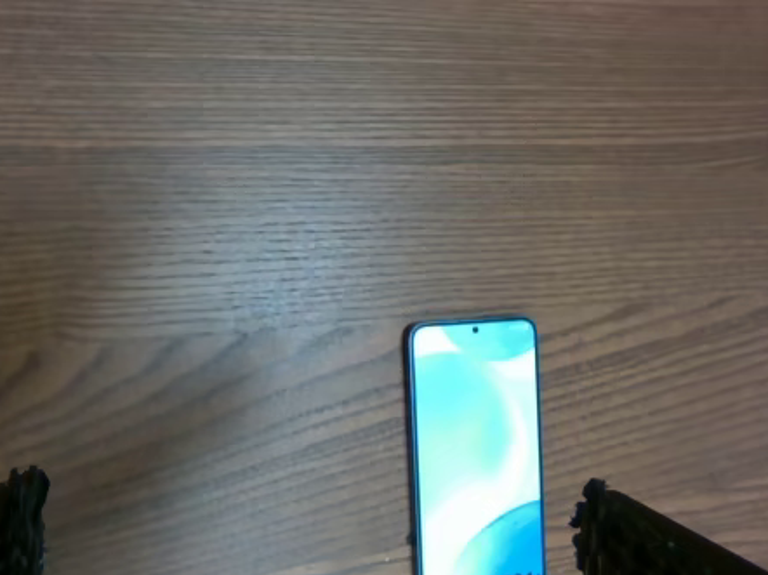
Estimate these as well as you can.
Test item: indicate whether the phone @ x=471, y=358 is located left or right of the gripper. right
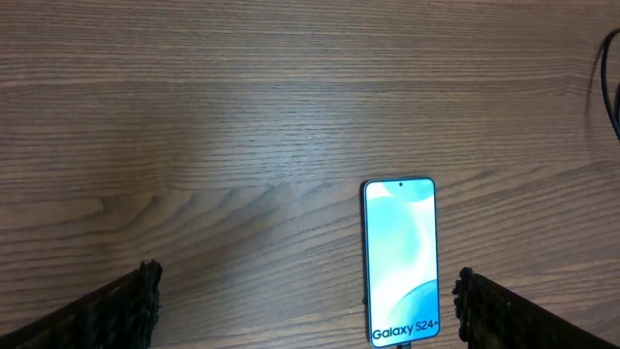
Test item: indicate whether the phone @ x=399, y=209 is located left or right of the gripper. right
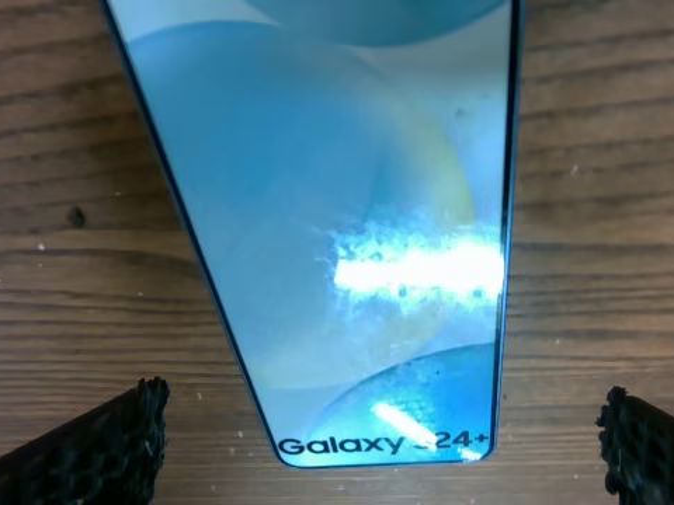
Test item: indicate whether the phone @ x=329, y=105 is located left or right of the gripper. left
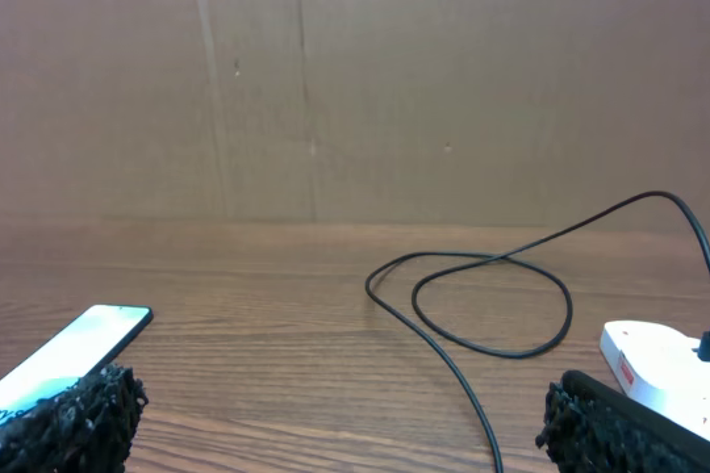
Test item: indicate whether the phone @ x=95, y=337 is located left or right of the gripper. left
